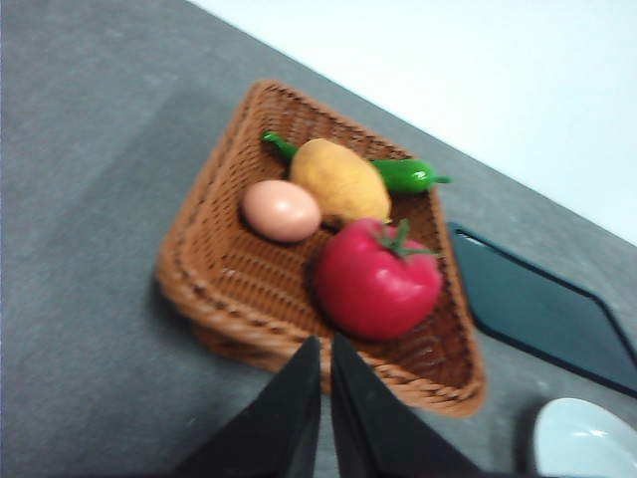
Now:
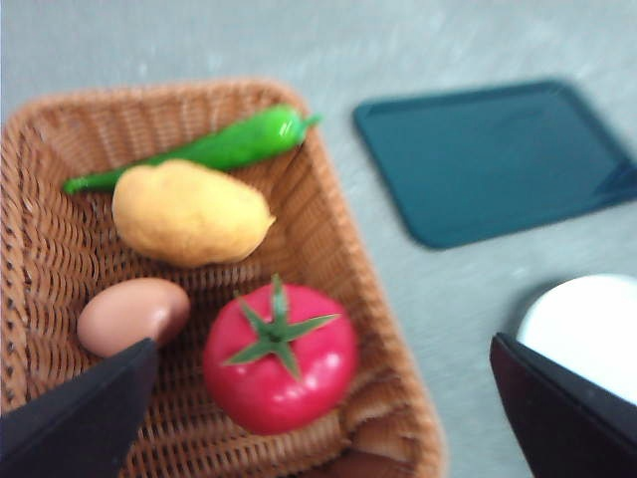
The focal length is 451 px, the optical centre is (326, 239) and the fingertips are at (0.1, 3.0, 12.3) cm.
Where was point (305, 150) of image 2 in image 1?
[426, 196]
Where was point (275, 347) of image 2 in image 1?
[393, 248]
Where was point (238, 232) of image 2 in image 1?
[372, 203]
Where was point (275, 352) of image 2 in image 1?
[392, 250]
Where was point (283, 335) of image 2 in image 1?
[399, 248]
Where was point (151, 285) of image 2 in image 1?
[304, 195]
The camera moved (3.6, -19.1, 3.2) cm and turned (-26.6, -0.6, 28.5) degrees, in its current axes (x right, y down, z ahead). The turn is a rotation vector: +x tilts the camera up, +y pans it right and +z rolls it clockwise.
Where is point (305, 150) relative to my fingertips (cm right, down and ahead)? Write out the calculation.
In image 1: (426, 196)
Lens distortion: small
With the camera's turn undone = (426, 196) rotated by (26.6, 0.6, -28.5) degrees = (353, -91)
Disparity in y = -91 − 150 = -241 px
Pixels from centre = -91 − 239 = -330 px
Depth = (focal length × move down − pixels from centre × move ahead) / disparity = (451 × (-19.1) − (-330) × 3.2) / (-241) = (-8614.1 − (-1056)) / (-241) = -7558.1 / (-241) = 31.4 cm
Right of the camera = (x − centre x) × depth / focal length = (305 − 326) × 31.4 / 451 = -1.5 cm
Down from the camera = (y − centre y) × depth / focal length = (150 − 239) × 31.4 / 451 = -6.2 cm
Offset = (right, down, depth) − fingertips = (-1.5, -6.2, 31.4) − (0.1, 3.0, 12.3) = (-1.6, -9.2, 19.1) cm
If I closed now, would that point be between the fingertips? no
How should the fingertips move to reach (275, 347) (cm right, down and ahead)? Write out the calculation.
In image 1: (393, 248)
Lens distortion: small
With the camera's turn undone = (393, 248) rotated by (26.6, 0.6, -28.5) degrees = (346, -7)
Disparity in y = -7 − 347 = -354 px
Pixels from centre = -7 − 239 = -246 px
Depth = (focal length × move down − pixels from centre × move ahead) / disparity = (451 × (-19.1) − (-246) × 3.2) / (-354) = (-8614.1 − (-787.2)) / (-354) = -7826.9 / (-354) = 22.1 cm
Right of the camera = (x − centre x) × depth / focal length = (275 − 326) × 22.1 / 451 = -2.5 cm
Down from the camera = (y − centre y) × depth / focal length = (347 − 239) × 22.1 / 451 = 5.3 cm
Offset = (right, down, depth) − fingertips = (-2.5, 5.3, 22.1) − (0.1, 3.0, 12.3) = (-2.6, 2.3, 9.8) cm
If I closed now, would that point be between the fingertips? no
